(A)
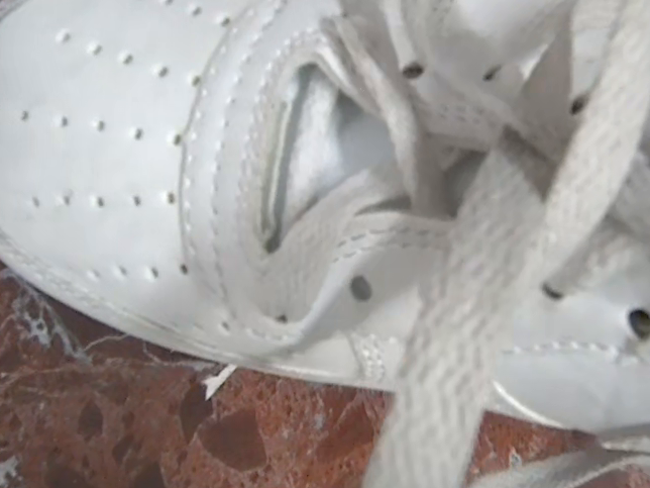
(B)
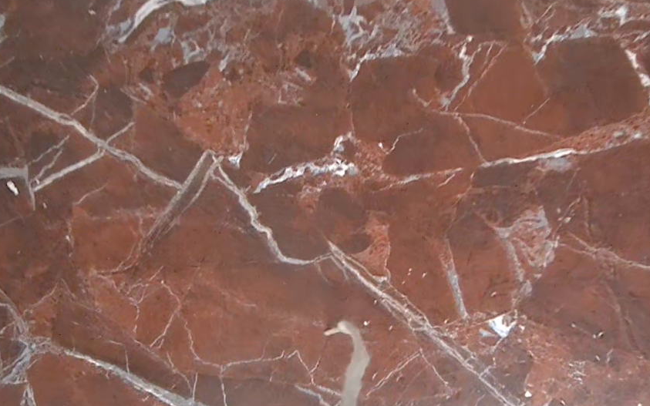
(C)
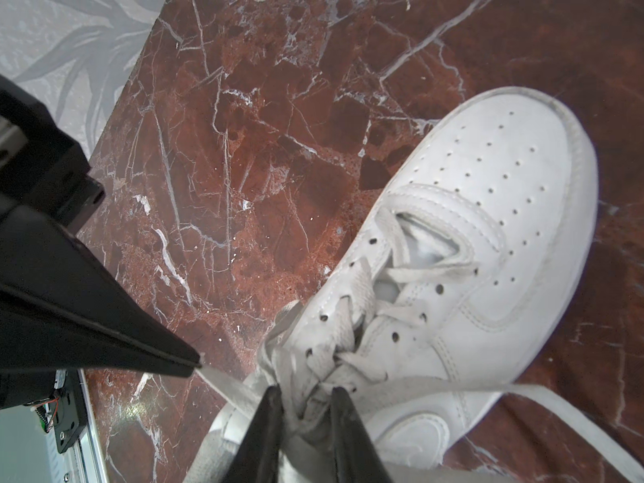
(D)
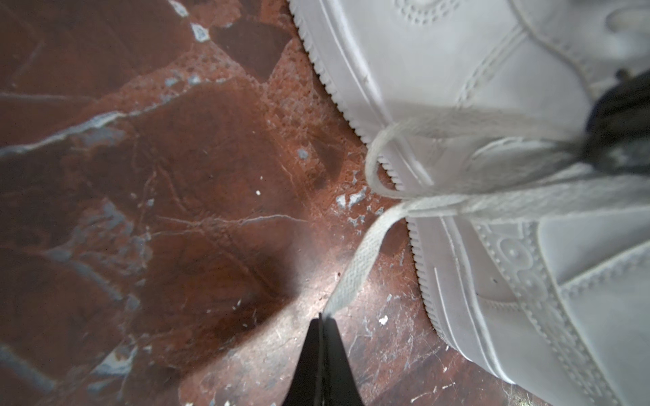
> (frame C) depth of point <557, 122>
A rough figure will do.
It's 12 cm away.
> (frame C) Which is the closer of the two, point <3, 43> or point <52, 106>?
Point <3, 43> is closest.
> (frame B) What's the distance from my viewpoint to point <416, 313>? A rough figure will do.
26 cm, roughly.
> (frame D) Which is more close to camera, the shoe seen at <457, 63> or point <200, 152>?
It's the shoe seen at <457, 63>.
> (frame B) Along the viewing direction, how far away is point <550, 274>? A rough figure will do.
About 25 cm from the camera.
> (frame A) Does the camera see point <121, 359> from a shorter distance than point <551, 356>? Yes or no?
No
